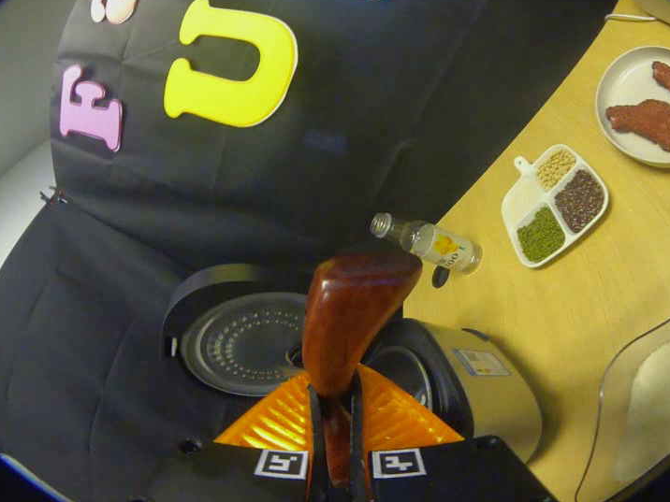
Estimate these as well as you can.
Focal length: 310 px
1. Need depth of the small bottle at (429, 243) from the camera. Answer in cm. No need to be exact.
45 cm
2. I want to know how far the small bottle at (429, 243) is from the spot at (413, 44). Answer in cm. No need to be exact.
44 cm
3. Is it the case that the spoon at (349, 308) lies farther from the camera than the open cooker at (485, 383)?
no
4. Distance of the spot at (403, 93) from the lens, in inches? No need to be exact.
21 in
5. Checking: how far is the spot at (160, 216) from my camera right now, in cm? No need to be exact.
80 cm
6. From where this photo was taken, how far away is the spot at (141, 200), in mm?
778 mm
